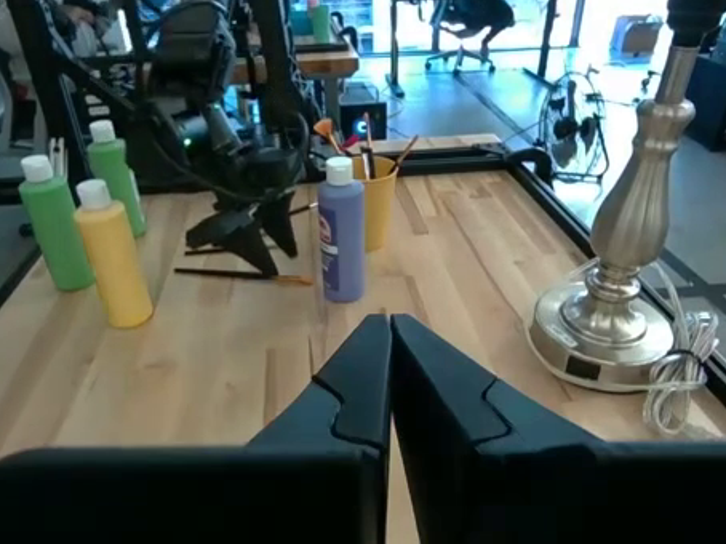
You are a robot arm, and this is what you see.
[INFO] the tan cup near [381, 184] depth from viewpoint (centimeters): 63.8
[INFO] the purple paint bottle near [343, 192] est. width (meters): 0.046
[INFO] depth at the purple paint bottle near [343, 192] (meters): 0.531
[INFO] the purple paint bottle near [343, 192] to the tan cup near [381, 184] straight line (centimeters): 11.9
